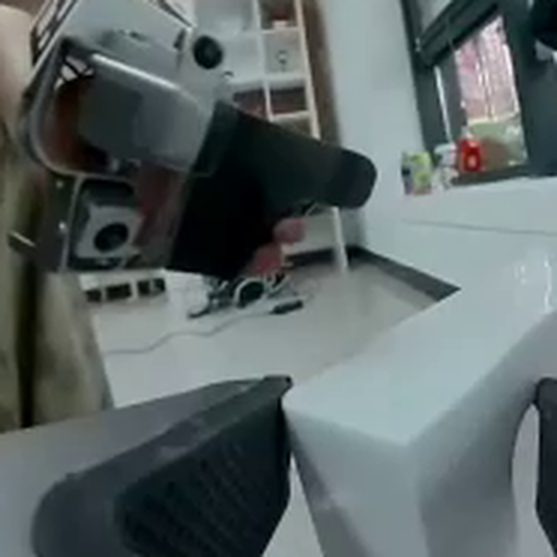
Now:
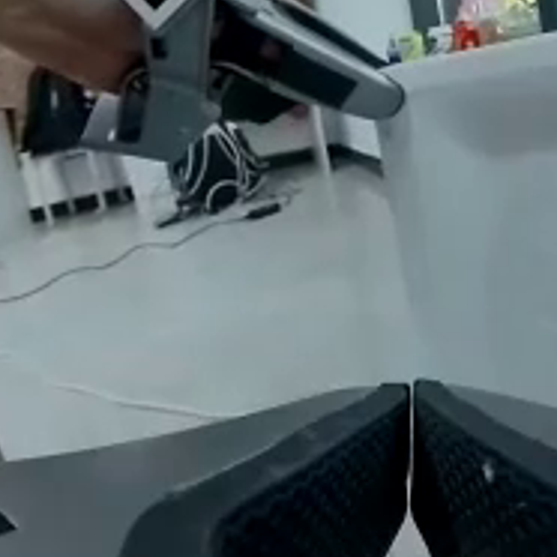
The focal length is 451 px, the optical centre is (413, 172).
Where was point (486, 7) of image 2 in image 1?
[487, 129]
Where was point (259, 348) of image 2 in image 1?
hidden
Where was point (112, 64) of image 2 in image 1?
moved
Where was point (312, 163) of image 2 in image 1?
[332, 262]
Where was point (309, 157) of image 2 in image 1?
[329, 257]
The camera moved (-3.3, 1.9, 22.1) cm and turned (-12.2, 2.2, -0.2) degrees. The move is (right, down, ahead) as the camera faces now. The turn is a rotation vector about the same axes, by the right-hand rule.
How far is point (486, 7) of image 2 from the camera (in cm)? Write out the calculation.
Same point in image 1: (487, 129)
Lens distortion: too large to triangulate
Estimated depth ≈ 155.9 cm
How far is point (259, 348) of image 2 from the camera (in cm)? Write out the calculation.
Same point in image 1: hidden, so can't triangulate
Estimated depth ≈ 70.1 cm
